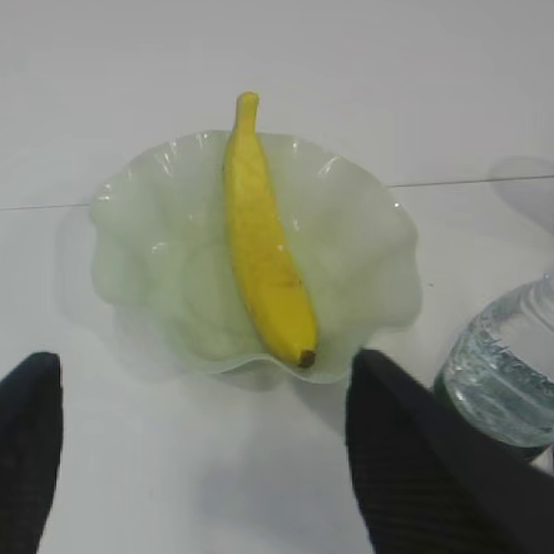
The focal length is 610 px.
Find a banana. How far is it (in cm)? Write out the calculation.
Pixel: (266, 240)
Edges: (228, 242), (284, 228)
Apparent size = √((284 − 228)² + (242 − 228)²) = 58 px
Real size ≈ 4.1 cm
Depth = focal length × real size ÷ apparent size = 610 × 4.1 ÷ 58 = 43.1 cm
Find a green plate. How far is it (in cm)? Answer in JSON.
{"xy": [370, 240], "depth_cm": 43.1}
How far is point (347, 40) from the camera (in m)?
0.69
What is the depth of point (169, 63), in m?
0.64
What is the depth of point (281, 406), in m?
0.38
